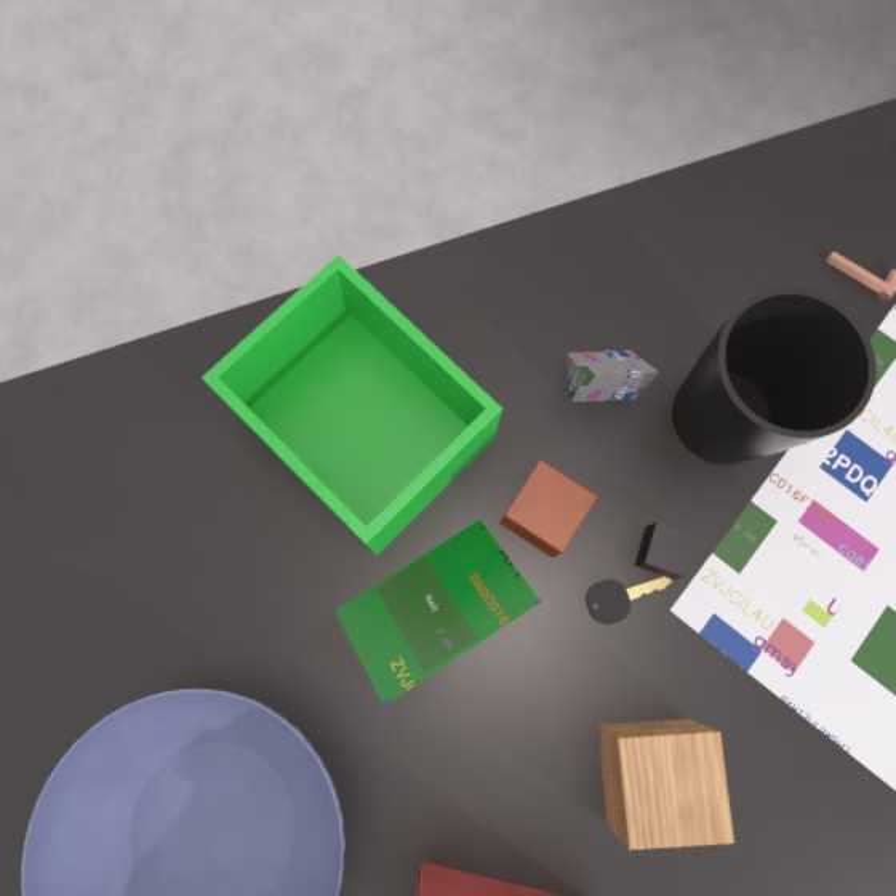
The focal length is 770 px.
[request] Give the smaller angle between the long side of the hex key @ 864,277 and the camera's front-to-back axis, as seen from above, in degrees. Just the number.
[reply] 59
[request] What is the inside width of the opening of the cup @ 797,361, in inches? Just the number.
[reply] 2.8
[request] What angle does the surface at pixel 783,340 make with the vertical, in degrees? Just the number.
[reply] 4
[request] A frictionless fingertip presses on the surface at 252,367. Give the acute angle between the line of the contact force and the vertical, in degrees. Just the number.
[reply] 90
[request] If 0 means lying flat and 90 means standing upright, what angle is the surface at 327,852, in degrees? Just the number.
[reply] 54
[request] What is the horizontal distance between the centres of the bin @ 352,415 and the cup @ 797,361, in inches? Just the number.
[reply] 8.7
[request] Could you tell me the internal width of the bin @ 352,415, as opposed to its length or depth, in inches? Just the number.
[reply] 3.4
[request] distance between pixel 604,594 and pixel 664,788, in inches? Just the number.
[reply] 4.3
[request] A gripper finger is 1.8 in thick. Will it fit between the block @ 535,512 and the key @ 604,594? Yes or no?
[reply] No
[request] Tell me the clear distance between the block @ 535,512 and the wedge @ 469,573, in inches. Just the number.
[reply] 0.3
